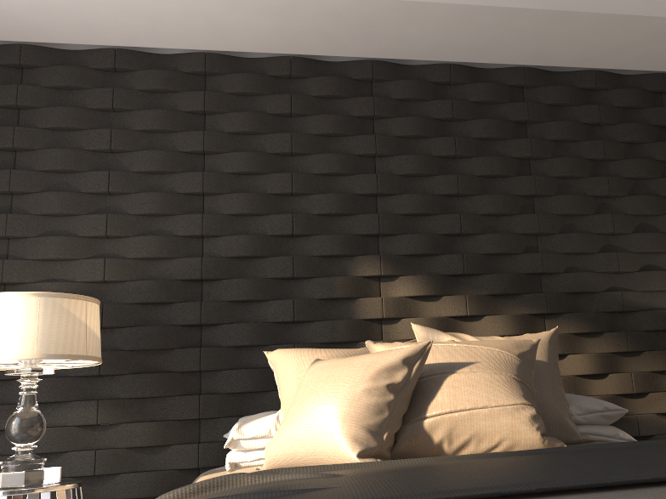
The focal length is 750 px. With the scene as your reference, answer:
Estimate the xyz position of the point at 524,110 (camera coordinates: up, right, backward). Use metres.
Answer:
(0.71, 0.98, -3.73)

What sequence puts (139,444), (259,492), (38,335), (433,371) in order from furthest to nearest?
(139,444) → (38,335) → (433,371) → (259,492)

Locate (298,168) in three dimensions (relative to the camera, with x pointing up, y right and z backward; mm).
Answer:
(385, -162, -3603)

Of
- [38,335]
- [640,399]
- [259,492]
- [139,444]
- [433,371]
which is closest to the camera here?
[259,492]

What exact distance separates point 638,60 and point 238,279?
2.32 meters

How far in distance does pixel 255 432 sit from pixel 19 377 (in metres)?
1.09

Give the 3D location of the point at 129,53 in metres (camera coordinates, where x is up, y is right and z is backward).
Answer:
(0.91, -0.94, -3.62)

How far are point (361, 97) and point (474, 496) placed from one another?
101 inches

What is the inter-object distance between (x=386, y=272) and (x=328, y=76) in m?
1.03

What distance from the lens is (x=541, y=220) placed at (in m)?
3.61

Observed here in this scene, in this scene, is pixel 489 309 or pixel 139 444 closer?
pixel 139 444

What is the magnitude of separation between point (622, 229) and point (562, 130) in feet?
1.95

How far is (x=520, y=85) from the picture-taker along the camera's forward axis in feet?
12.4

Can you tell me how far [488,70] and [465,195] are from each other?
702mm

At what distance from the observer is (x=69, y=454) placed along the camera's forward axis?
324cm

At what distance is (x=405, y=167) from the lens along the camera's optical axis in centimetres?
361

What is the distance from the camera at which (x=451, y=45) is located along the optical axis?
11.8 feet

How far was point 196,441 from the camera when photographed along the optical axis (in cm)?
331

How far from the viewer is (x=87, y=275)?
339cm

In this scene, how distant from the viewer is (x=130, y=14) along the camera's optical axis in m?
3.33

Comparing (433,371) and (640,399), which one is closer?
(433,371)

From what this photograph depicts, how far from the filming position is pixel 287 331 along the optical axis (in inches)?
135

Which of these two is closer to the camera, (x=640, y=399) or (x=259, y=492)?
(x=259, y=492)
